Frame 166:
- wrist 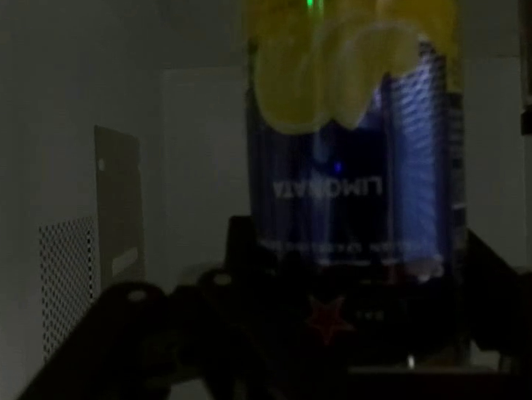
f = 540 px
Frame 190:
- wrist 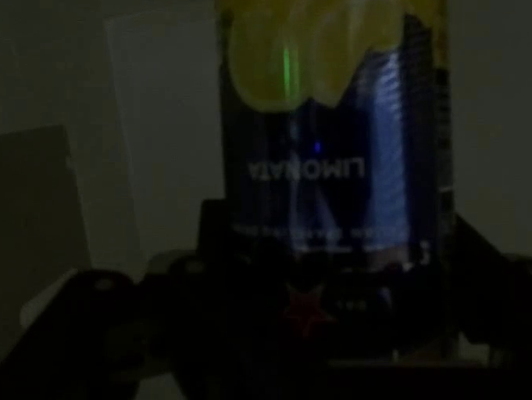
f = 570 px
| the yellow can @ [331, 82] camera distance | 12.7 cm |
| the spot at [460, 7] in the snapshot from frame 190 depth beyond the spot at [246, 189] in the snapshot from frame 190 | 27.8 cm |
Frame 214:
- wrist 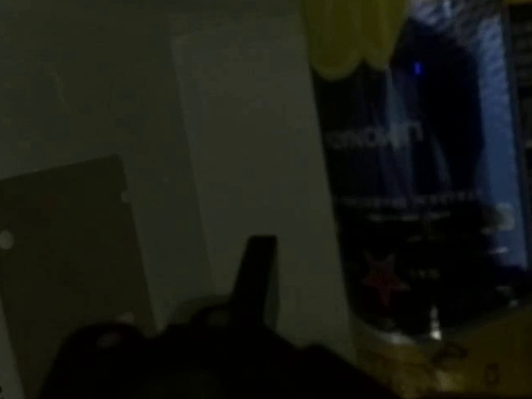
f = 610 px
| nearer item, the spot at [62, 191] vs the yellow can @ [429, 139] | the yellow can @ [429, 139] |
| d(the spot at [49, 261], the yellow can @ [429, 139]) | 20.1 cm |
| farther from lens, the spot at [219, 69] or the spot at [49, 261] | the spot at [219, 69] |
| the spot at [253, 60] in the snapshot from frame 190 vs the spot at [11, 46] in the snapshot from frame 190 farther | the spot at [11, 46] in the snapshot from frame 190 |
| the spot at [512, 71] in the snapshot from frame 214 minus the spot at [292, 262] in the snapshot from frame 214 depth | -33.0 cm |
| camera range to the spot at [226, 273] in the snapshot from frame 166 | 12.6 cm |
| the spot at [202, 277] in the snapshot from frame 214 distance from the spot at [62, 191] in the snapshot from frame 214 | 17.0 cm |
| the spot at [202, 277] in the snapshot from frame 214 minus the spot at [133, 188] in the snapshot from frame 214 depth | 8.5 cm |
